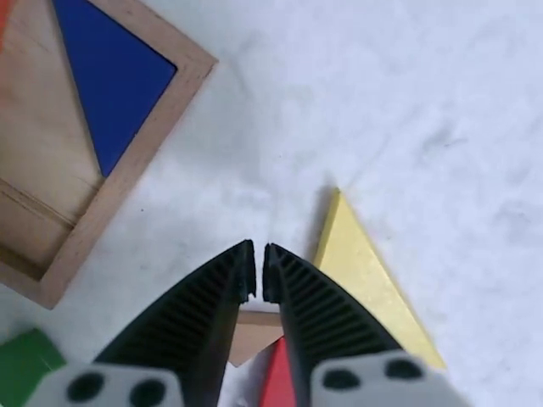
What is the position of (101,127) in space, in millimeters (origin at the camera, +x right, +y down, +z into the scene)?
(-63, -27, 134)

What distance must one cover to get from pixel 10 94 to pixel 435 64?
0.15 metres

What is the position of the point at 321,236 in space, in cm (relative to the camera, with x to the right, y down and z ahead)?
(1.6, 1.3, 14.9)

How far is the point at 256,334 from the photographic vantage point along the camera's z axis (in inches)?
6.20

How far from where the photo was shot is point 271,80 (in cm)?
13.5

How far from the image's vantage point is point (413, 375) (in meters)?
0.07

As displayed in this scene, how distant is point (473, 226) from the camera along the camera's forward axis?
0.15 metres

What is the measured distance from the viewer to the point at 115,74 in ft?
0.42

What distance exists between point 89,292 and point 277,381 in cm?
8.9

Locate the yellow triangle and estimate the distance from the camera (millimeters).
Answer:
[366,281], 151 millimeters

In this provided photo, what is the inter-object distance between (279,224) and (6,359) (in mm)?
132

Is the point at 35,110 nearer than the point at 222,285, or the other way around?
the point at 222,285

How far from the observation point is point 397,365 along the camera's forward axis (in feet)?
0.25

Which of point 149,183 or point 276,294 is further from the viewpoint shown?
point 149,183

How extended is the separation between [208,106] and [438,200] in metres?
0.09

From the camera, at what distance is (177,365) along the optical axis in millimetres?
80

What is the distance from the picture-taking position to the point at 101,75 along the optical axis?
129mm

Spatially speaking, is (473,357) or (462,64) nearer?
(462,64)
